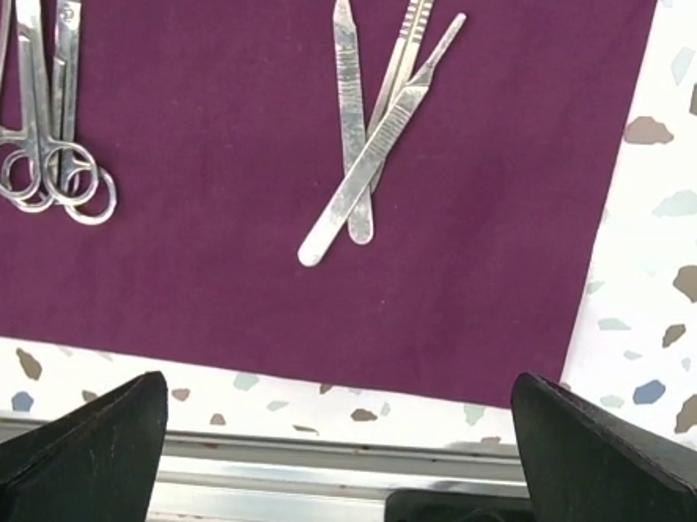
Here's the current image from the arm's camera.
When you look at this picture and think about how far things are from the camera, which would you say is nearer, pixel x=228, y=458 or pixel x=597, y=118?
pixel x=597, y=118
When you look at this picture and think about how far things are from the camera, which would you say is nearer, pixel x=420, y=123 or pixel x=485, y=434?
pixel x=420, y=123
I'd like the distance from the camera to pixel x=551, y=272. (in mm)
277 mm
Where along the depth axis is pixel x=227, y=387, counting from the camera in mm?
312 mm
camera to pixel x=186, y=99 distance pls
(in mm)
272 mm
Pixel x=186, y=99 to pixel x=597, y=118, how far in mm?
172 mm
